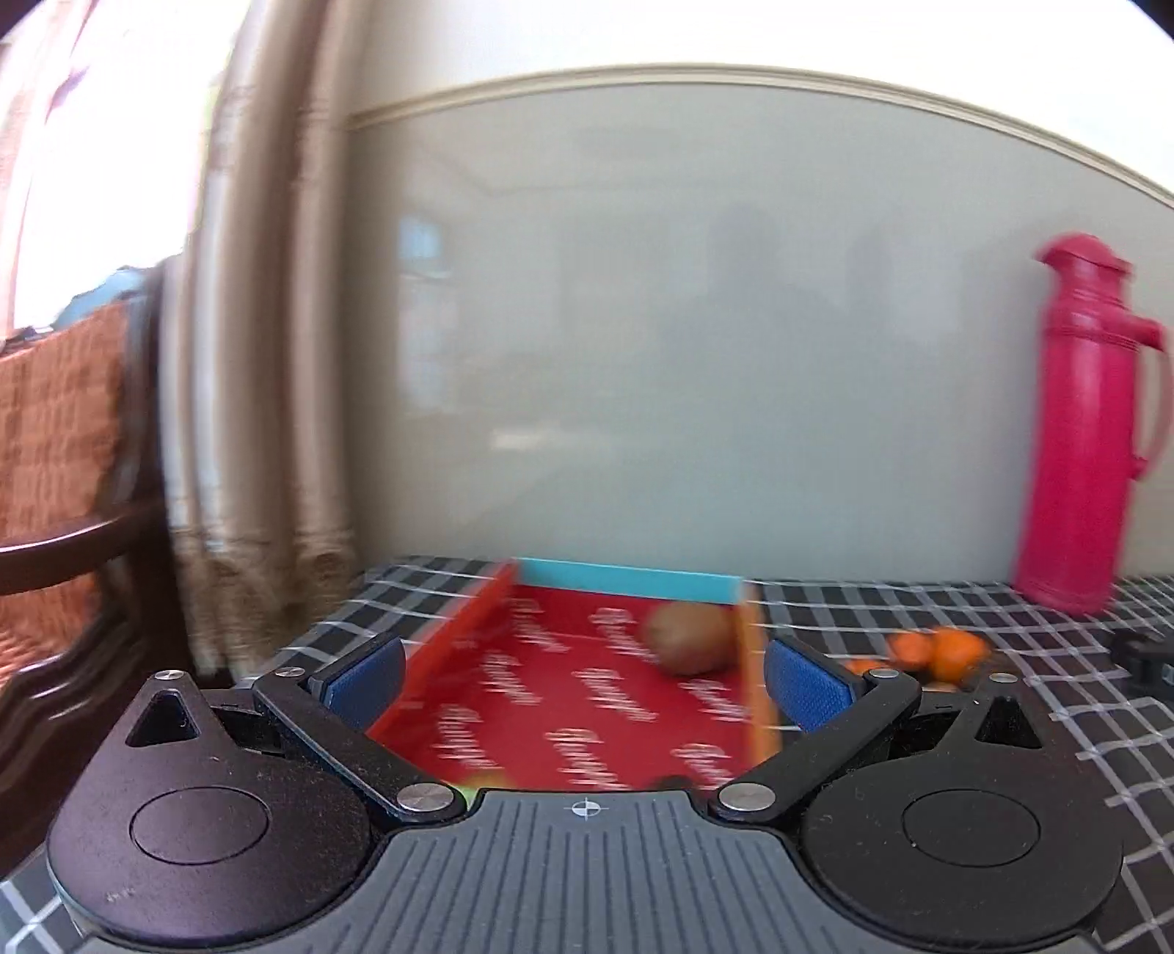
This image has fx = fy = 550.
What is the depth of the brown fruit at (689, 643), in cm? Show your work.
Physical size ≈ 4.8 cm
Endpoints: (683, 602), (695, 675)
Size in the image = √((695 − 683)² + (675 − 602)²) = 74 px
Distance = focal length × physical size / size in the image = 550 × 4.8 / 74 = 35.7 cm
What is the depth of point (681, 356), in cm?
53.7
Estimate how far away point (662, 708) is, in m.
0.311
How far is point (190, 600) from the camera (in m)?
0.495
